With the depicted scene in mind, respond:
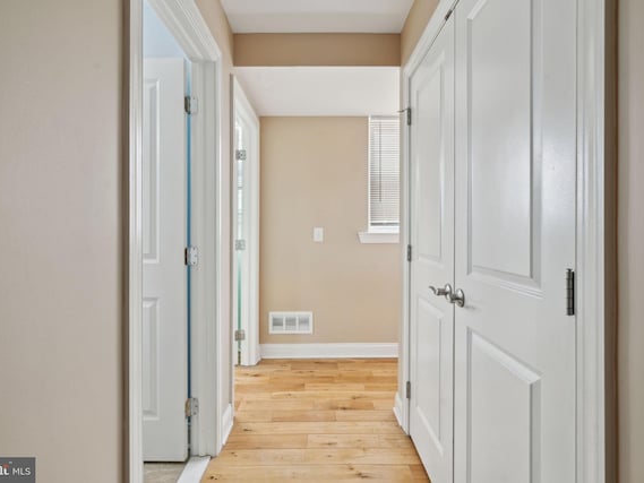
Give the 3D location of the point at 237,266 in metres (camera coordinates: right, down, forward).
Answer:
(-0.70, 0.21, 3.42)

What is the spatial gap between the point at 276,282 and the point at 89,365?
8.82 feet

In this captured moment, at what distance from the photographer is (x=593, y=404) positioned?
2.54ft

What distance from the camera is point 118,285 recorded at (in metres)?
1.04

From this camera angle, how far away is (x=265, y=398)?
277cm

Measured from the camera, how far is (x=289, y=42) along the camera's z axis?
252cm

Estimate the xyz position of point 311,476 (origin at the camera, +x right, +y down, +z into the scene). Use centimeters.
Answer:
(-5, 107, 189)

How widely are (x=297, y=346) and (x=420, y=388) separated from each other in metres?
1.71

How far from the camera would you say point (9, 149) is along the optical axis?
688 millimetres

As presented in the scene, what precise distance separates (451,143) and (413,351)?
115cm

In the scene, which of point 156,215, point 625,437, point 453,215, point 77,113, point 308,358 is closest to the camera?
point 625,437

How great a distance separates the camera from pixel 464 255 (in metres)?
1.45

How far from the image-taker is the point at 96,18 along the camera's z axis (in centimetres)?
94

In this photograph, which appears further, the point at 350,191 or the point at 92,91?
the point at 350,191

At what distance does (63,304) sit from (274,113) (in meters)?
2.94

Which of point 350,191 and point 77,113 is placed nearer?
point 77,113

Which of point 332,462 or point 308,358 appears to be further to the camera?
point 308,358

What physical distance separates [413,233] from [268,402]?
147cm

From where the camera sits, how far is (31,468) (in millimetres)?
749

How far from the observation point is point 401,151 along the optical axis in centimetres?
243

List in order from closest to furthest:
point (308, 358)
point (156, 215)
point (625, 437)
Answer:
point (625, 437) < point (156, 215) < point (308, 358)

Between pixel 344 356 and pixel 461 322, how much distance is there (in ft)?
7.43

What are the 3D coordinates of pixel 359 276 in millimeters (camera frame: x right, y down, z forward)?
(328, 308, 3639)
